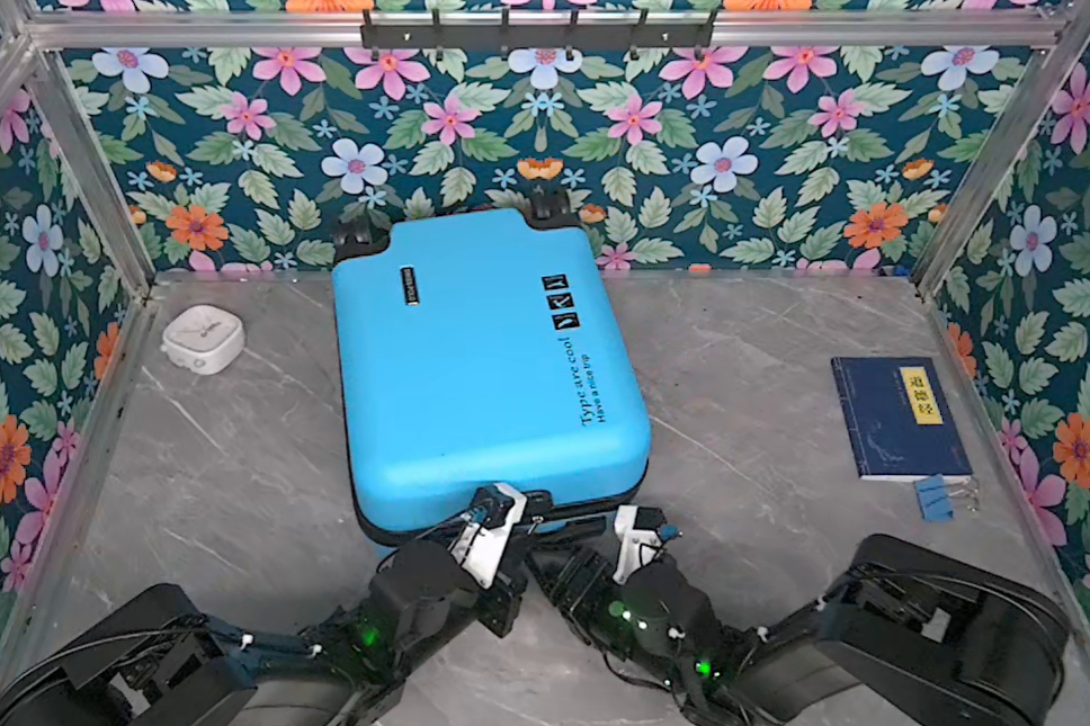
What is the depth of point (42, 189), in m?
1.02
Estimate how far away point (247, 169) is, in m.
1.11
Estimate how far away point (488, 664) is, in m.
0.87
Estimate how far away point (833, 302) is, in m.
1.20
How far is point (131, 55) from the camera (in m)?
0.98
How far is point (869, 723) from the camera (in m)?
0.83
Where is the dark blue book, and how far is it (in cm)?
(899, 414), 106.0 cm
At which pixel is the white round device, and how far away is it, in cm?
(200, 339), 110.1 cm
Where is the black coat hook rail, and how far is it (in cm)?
(506, 36), 93.2 cm
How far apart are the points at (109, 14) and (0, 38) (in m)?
0.12
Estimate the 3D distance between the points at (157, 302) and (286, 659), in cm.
80.5
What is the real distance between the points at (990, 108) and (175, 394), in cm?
111.7
